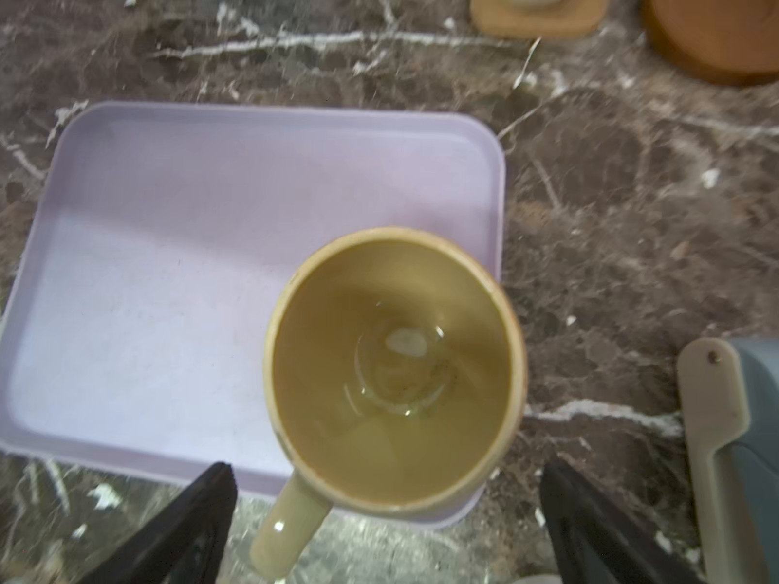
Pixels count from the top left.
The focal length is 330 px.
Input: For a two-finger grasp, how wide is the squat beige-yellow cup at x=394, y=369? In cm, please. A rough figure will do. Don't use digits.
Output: Eight centimetres
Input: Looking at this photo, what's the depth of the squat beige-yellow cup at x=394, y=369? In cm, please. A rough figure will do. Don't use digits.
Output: Eighteen centimetres
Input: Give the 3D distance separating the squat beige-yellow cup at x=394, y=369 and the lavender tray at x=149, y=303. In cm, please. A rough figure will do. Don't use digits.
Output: Seventeen centimetres
